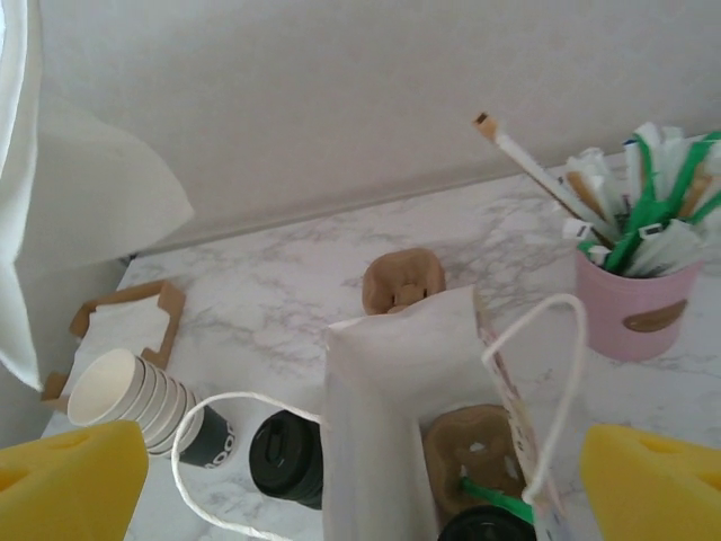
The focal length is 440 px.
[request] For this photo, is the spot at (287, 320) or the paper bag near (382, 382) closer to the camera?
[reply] the paper bag near (382, 382)
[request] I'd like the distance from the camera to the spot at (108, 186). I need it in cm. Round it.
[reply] 23 cm
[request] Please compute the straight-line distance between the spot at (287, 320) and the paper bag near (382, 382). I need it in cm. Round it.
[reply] 35 cm
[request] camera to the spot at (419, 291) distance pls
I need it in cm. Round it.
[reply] 60 cm
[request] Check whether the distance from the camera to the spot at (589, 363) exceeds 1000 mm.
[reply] no
